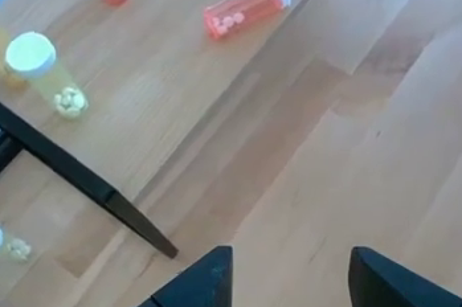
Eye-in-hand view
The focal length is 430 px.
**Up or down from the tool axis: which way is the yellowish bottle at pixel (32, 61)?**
up

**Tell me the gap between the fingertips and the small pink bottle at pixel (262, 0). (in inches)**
10.2

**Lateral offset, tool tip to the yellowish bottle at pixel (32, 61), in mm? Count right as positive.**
-136

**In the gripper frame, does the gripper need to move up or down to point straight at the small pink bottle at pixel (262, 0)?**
up

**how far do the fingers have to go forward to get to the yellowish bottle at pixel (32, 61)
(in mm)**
159

